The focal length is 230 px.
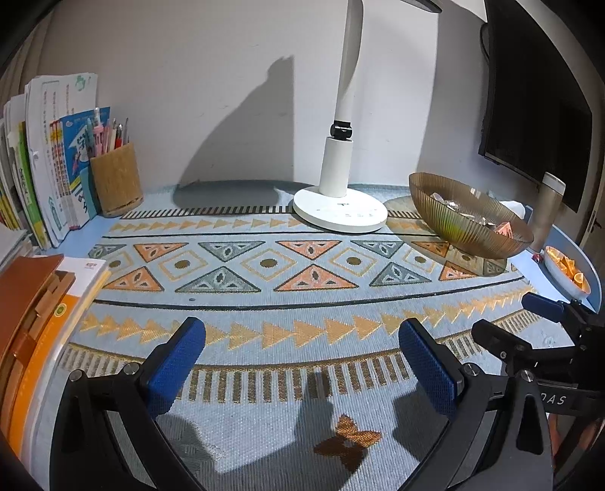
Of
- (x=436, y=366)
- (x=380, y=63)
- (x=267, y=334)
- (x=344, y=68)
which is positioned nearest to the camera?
(x=436, y=366)

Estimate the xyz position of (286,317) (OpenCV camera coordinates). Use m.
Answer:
(-0.012, 0.056, 0.195)

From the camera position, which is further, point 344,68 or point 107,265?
point 344,68

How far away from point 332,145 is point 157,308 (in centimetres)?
32.8

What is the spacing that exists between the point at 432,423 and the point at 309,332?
5.02 inches

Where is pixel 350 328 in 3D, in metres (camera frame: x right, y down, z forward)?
(0.043, 0.066, 0.189)

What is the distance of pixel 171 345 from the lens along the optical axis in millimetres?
79

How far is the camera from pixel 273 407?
128 mm

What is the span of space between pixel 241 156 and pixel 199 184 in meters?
0.100

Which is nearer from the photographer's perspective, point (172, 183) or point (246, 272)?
point (246, 272)

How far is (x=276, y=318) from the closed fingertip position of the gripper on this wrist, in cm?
6.9

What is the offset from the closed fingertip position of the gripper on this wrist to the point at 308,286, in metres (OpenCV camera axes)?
(0.009, -0.001, 0.098)

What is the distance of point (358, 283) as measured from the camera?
23.8cm

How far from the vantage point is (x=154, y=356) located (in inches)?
2.78

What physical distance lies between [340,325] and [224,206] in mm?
274

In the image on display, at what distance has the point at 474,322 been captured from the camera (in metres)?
0.193

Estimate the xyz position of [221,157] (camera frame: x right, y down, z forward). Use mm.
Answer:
(-149, -180, 399)

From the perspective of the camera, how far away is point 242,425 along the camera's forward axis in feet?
0.374

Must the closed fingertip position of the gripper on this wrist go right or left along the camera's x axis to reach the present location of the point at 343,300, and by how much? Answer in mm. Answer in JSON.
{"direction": "right", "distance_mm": 42}

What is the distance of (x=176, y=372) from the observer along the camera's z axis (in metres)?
0.074

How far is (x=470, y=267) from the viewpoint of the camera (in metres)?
0.277

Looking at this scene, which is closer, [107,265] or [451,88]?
[107,265]

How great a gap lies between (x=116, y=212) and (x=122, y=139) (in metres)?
0.132

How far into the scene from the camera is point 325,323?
0.632ft

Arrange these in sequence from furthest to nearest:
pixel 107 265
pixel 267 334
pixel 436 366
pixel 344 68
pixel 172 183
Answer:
pixel 172 183, pixel 344 68, pixel 107 265, pixel 267 334, pixel 436 366

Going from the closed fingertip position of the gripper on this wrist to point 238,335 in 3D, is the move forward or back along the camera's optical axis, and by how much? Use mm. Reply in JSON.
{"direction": "forward", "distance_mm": 43}

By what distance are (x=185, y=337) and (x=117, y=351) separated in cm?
12.3
